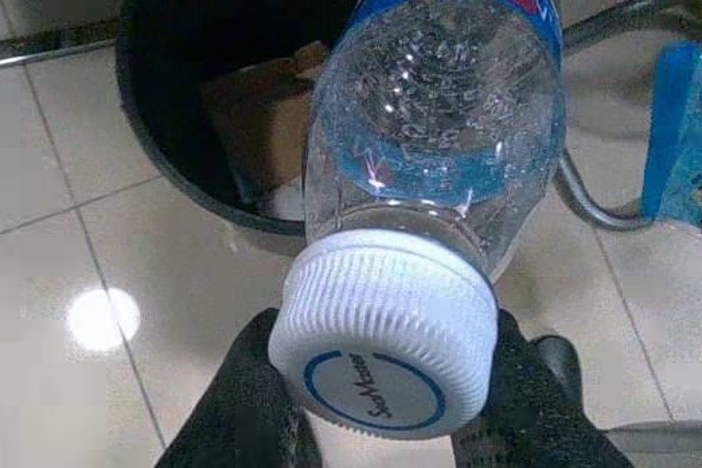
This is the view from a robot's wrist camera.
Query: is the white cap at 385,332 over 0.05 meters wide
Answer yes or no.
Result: no
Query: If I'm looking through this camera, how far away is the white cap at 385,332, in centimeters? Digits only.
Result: 6.3
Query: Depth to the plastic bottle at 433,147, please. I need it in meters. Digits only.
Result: 0.095
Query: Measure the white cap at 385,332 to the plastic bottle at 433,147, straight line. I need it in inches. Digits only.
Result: 1.8
